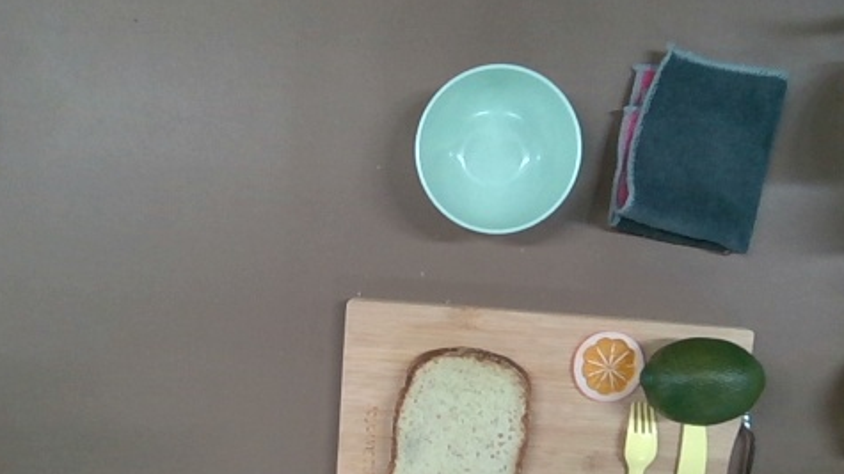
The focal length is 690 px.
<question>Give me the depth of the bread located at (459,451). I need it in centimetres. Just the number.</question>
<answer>57.0</answer>
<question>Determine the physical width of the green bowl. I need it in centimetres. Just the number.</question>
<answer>12.0</answer>
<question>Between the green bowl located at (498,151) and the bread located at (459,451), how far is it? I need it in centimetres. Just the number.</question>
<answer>24.4</answer>
